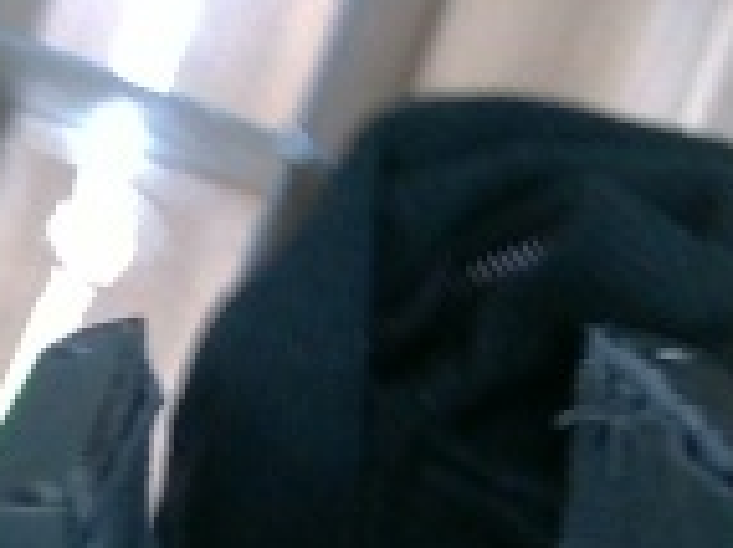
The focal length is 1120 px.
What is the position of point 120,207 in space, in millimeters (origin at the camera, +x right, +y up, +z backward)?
(-39, 10, -176)

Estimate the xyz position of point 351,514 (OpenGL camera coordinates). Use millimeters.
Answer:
(-2, -26, -118)

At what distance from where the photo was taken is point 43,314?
175 mm

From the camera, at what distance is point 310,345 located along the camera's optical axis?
104mm

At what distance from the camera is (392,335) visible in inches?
4.26

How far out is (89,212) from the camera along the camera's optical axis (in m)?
0.18

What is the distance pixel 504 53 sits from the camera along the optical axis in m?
0.18

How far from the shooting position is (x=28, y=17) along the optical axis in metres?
0.18

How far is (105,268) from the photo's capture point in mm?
175

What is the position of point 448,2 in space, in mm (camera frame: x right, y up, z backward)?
(12, 42, -181)

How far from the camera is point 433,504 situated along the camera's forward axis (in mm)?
111

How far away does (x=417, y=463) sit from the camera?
0.11 metres
